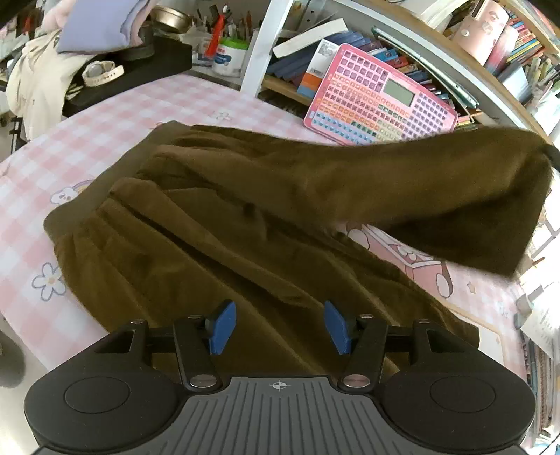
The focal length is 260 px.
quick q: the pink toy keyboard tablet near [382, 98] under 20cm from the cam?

no

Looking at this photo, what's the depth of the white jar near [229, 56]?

about 51.9cm

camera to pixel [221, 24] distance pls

about 43.8cm

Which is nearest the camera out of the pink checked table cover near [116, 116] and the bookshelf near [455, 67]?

the pink checked table cover

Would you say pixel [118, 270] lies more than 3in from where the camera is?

yes

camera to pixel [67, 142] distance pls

about 26.0cm

